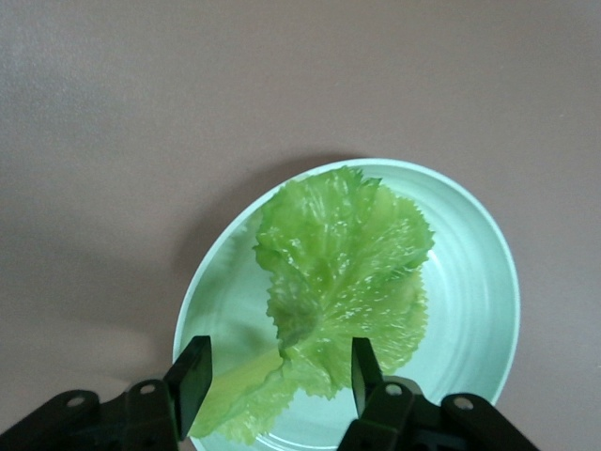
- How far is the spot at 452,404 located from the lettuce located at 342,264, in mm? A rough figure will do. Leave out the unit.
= 93
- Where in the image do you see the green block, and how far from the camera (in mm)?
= Not in frame
